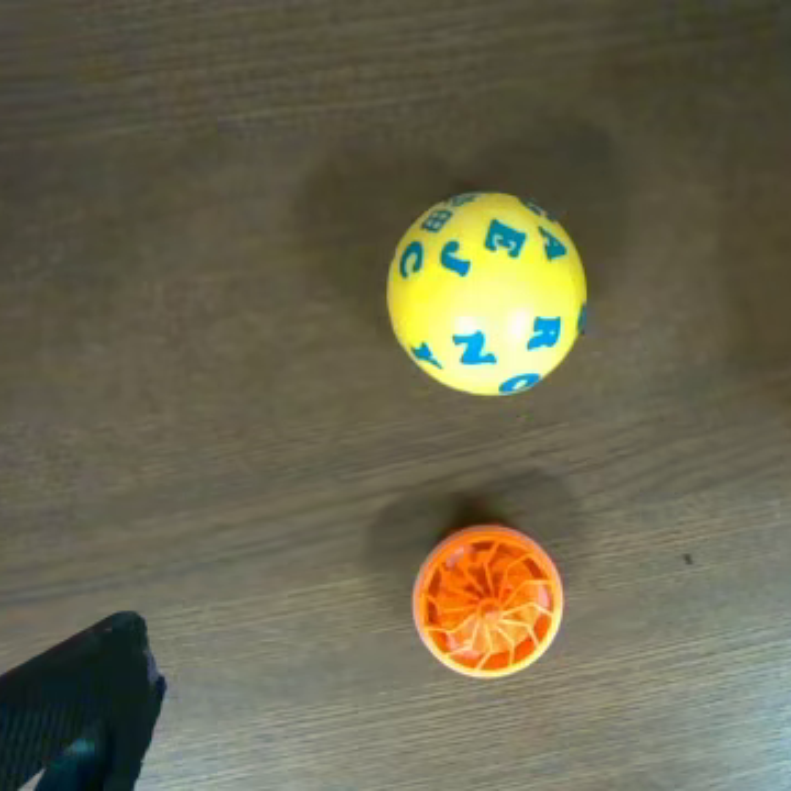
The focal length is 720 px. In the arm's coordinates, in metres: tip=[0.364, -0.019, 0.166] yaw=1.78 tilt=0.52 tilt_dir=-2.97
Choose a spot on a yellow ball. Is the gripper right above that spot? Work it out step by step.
Yellow ball: pixel (486, 282)
Going straight down, the gripper lands at: (488, 522)
Gap right in the image ~ -0.001 m
Gap up in the image ~ 0.075 m
Image right, in the arm's axes = (cos(yaw), sin(yaw)) = (cos(1.78), sin(1.78)) = (-0.208, 0.978)
Image up, in the arm's axes = (-sin(yaw), cos(yaw)) = (-0.978, -0.208)
Move = gap right * image right + gap up * image up = -0.001 * (-0.208, 0.978) + 0.075 * (-0.978, -0.208) = (-0.073, -0.017) m
Target = tip + move = (0.364, -0.019) + (-0.073, -0.017) = (0.291, -0.036) m
Distance to move = sqrt((-0.073)**2 + (-0.017)**2) = 0.075 m
Lined up (within 0.02 m)? 0.075 >= 0.02, so no
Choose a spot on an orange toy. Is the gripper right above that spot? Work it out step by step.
Orange toy: pixel (486, 596)
Going straight down, the gripper lands at: (488, 522)
Gap right in the image ~ 0.000 m
Gap up in the image ~ -0.024 m
Image right, in the arm's axes = (cos(yaw), sin(yaw)) = (cos(1.78), sin(1.78)) = (-0.208, 0.978)
Image up, in the arm's axes = (-sin(yaw), cos(yaw)) = (-0.978, -0.208)
Move = gap right * image right + gap up * image up = 0.000 * (-0.208, 0.978) + (-0.024) * (-0.978, -0.208) = (0.023, 0.005) m
Target = tip + move = (0.364, -0.019) + (0.023, 0.005) = (0.387, -0.014) m
Distance to move = sqrt(0.023**2 + 0.005**2) = 0.024 m
Lined up (within 0.02 m)? 0.024 >= 0.02, so no
